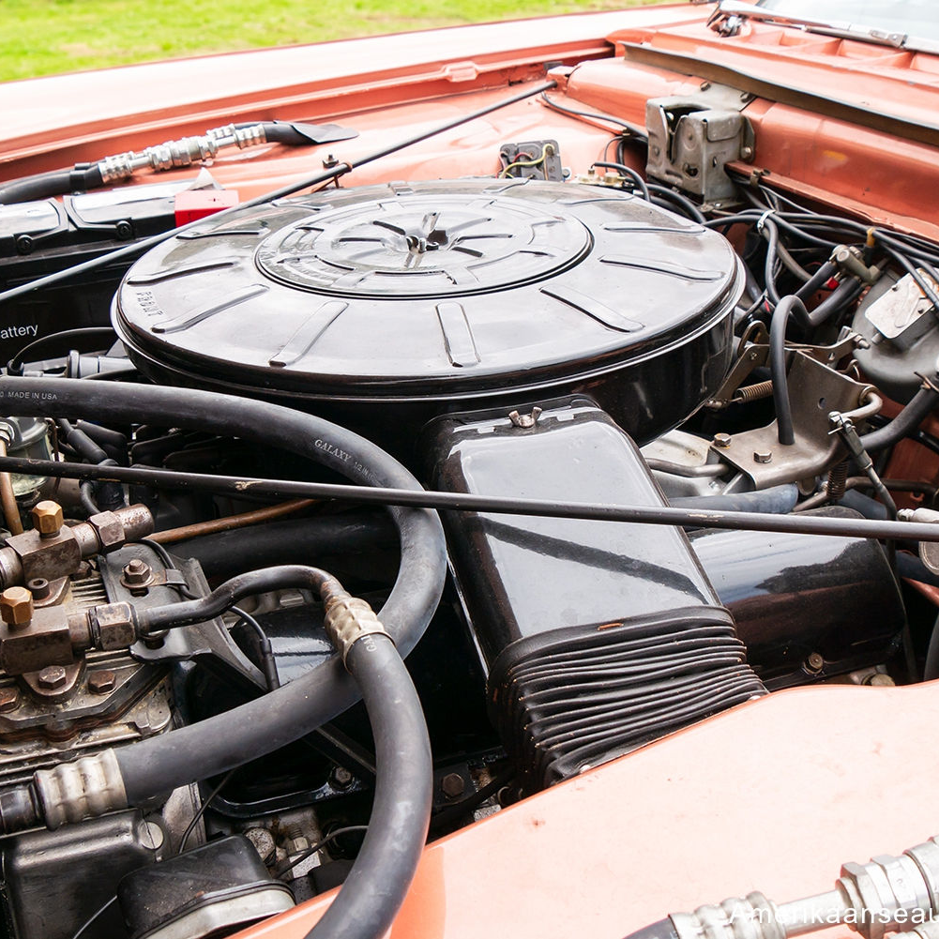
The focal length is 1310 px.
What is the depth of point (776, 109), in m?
1.179
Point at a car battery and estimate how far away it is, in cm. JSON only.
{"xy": [40, 252], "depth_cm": 111.1}
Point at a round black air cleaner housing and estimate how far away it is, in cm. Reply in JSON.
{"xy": [443, 301], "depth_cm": 83.1}
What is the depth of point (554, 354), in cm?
77.1
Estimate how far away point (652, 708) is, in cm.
65.7
